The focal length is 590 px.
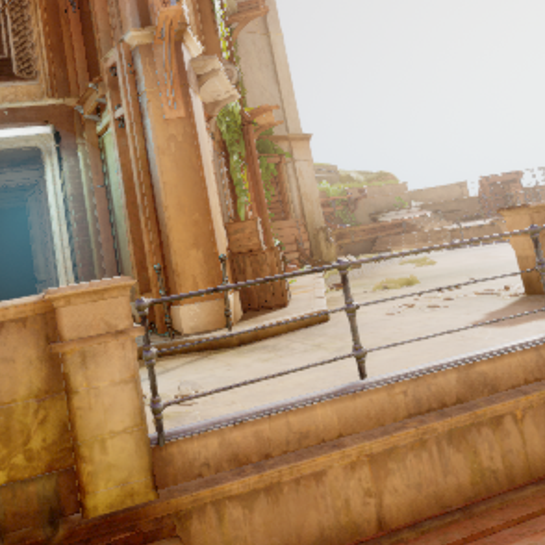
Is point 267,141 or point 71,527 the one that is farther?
point 267,141

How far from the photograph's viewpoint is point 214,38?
13.8 m

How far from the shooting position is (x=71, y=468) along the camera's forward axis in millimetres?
4116

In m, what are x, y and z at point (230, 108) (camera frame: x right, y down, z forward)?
(-1.01, -3.91, 13.62)

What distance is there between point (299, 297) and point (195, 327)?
10.1 ft

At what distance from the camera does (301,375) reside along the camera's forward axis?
5.91 metres

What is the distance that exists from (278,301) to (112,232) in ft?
11.9

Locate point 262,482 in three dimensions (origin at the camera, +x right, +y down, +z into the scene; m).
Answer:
(-0.12, 1.44, 4.59)

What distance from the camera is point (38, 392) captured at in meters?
4.02

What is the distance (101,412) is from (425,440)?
2576mm

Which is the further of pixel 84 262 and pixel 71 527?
pixel 84 262

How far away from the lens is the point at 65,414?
4.10 m

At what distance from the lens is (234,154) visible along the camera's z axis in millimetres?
13860

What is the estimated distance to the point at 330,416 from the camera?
16.3 ft

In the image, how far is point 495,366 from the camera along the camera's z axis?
5.66 m

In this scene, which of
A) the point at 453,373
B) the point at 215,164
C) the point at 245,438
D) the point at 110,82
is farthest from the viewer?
the point at 215,164

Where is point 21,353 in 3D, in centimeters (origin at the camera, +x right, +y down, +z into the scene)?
(-172, 54, 397)

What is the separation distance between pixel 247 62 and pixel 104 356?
693 inches

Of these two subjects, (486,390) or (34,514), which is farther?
(486,390)

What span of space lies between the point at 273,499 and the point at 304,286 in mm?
8899

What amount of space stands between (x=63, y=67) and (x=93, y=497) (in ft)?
31.0

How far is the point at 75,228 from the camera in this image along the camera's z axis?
36.4 feet

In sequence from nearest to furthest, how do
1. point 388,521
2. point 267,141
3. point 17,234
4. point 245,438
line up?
1. point 245,438
2. point 388,521
3. point 17,234
4. point 267,141
